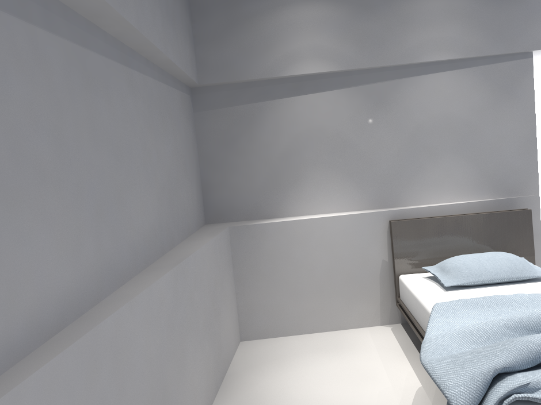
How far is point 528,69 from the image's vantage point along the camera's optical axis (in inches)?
154

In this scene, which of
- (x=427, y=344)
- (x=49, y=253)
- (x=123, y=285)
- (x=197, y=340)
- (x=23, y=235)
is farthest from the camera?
(x=197, y=340)

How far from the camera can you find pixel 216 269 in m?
3.32

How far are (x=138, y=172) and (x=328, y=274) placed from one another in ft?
6.28

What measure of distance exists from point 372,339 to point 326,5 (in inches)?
99.1

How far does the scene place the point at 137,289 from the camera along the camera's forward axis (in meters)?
2.07

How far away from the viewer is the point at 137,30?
2.27 meters

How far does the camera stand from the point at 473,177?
4003mm

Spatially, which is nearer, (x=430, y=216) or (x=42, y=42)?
(x=42, y=42)

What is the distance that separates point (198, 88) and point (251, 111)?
1.51 ft

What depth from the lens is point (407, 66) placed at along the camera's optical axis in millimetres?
3955

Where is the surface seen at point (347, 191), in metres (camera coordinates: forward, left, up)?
(4.06, -0.61, 0.09)

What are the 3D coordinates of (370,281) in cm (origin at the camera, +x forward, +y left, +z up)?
(396, -78, -62)

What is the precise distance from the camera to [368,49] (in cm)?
389

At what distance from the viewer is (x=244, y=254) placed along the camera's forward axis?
3.88m

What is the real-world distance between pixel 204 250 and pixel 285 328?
48.2 inches

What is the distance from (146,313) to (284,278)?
1.97 meters

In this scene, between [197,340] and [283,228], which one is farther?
[283,228]

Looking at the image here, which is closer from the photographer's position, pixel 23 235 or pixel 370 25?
pixel 23 235

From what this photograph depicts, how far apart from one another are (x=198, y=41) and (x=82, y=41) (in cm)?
204

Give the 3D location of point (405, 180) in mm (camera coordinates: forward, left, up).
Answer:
(4034, -1064, 177)

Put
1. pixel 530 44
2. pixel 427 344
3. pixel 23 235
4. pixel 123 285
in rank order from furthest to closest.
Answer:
pixel 530 44 > pixel 427 344 > pixel 123 285 > pixel 23 235

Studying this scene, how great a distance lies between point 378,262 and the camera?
13.0 ft
